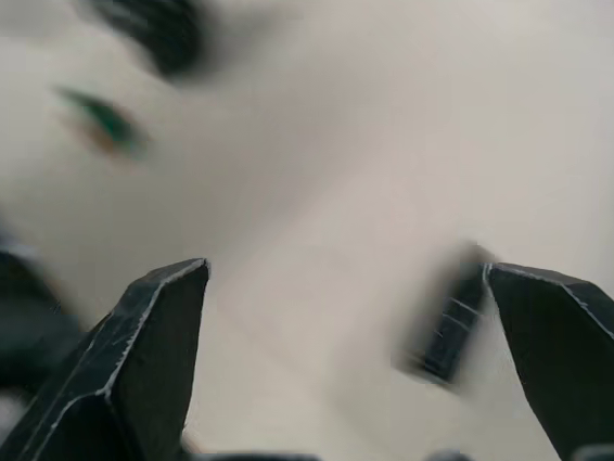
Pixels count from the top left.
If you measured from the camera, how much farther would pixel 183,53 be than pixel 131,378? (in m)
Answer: about 0.192 metres
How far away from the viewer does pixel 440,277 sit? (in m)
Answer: about 0.208 metres
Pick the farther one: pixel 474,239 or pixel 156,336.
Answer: pixel 474,239
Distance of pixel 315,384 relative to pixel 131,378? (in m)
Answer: about 0.143 metres
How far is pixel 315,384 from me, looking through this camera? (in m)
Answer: about 0.194 metres
